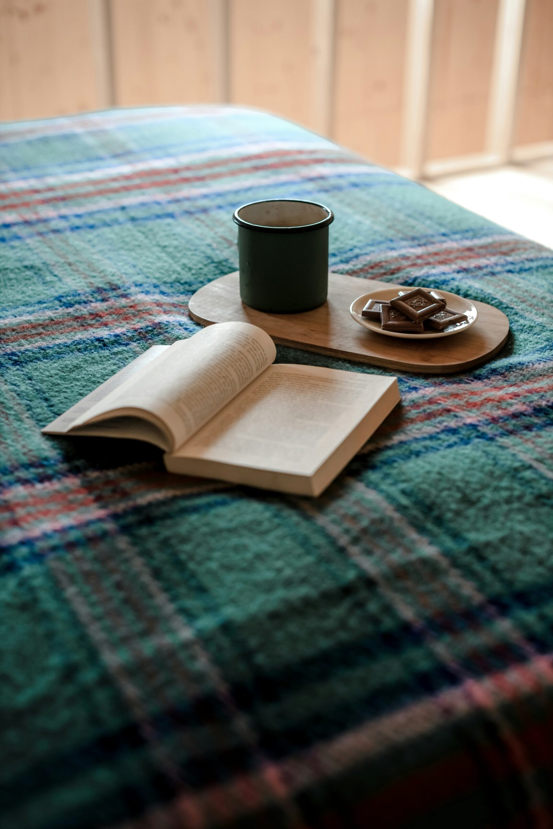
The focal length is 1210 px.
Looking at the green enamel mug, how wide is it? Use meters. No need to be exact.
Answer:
0.08 m
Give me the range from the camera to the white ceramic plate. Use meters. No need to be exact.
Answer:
0.98 m
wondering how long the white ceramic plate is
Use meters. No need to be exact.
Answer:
0.11 m
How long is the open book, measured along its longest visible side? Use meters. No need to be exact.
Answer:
0.24 m
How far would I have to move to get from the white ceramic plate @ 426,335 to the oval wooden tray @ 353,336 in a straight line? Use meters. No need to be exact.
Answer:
0.06 m
